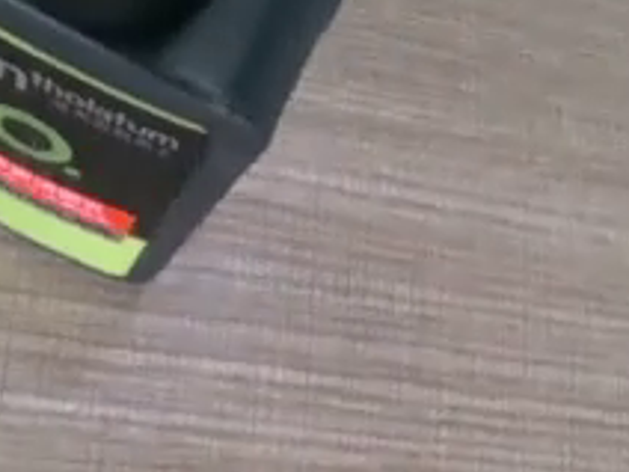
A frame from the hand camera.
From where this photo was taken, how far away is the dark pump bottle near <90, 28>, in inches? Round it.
~5 inches
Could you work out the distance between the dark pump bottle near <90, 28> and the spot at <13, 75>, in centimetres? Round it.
~2 centimetres
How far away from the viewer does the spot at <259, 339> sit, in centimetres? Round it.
~22 centimetres
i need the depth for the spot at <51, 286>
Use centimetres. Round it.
~21 centimetres
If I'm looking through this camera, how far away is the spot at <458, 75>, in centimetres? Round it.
~26 centimetres
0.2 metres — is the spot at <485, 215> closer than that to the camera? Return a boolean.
False
